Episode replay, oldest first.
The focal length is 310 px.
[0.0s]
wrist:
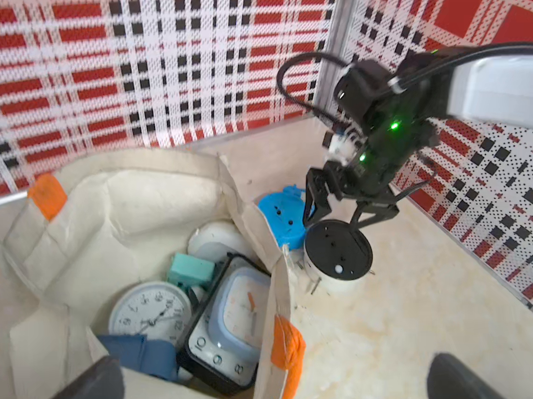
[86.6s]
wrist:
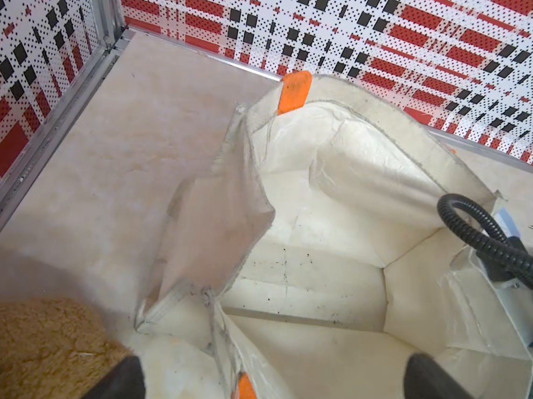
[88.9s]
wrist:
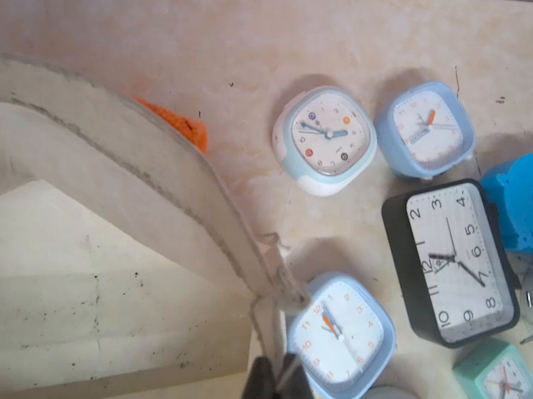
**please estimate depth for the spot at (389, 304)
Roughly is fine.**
The scene depth at the spot at (389, 304) is 33 cm.

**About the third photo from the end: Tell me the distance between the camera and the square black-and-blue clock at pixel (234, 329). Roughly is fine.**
Relative to the camera, the square black-and-blue clock at pixel (234, 329) sits at a depth of 36 cm.

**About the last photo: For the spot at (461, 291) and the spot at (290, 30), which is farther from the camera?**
Comparing how far the spot at (461, 291) and the spot at (290, 30) are from the camera, the farther is the spot at (290, 30).

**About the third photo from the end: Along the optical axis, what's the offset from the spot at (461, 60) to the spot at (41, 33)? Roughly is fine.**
Relative to the spot at (461, 60), the spot at (41, 33) is further back by 22 cm.

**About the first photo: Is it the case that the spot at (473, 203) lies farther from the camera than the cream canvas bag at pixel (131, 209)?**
yes

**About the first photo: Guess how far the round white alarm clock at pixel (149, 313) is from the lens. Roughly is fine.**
From where the picture was taken, the round white alarm clock at pixel (149, 313) is about 42 cm away.

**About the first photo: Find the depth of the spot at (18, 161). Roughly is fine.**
The scene depth at the spot at (18, 161) is 60 cm.

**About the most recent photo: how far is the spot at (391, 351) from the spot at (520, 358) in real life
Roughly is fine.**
In the real scene, the spot at (520, 358) and the spot at (391, 351) are separated by 15 cm, point to point.

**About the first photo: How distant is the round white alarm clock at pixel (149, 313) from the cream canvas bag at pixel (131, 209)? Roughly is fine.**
As the crow flies, the cream canvas bag at pixel (131, 209) to the round white alarm clock at pixel (149, 313) is 13 cm.

